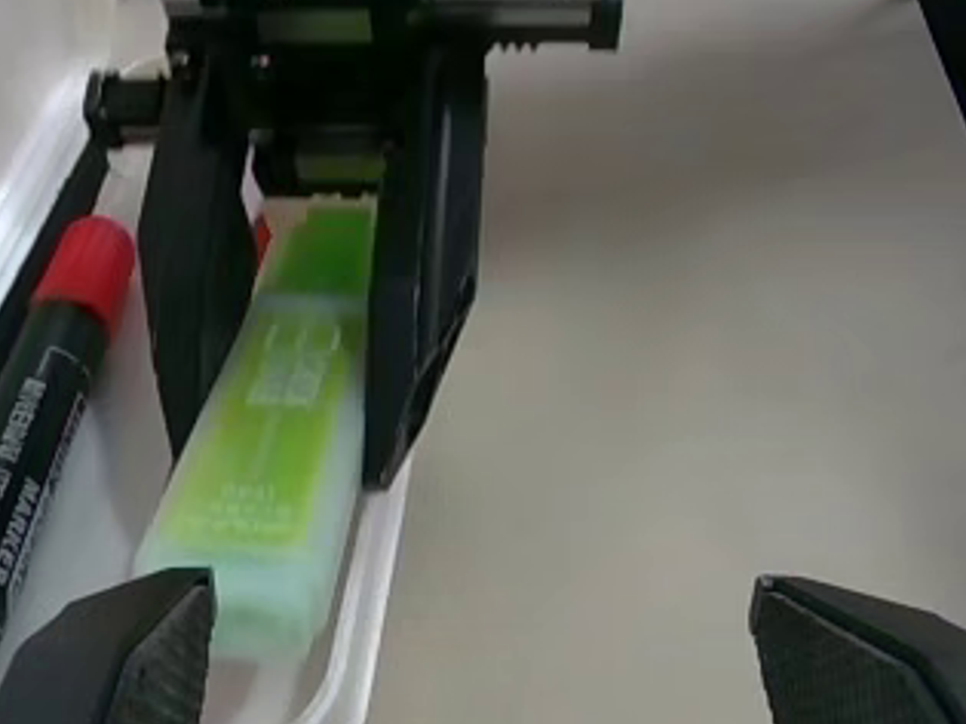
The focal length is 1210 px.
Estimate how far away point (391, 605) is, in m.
0.20
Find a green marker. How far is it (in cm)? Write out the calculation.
Position in the image: (268, 440)
Edge pixels: (206, 408), (364, 447)
Span in pixels = √((364 − 206)² + (447 − 408)²) = 163 px
Real span ≈ 2.4 cm
Distance from the camera = focal length × real span / span in pixels = 1210 × 2.4 / 163 = 17.8 cm
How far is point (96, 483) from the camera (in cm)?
22.0
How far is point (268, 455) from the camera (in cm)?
17.0
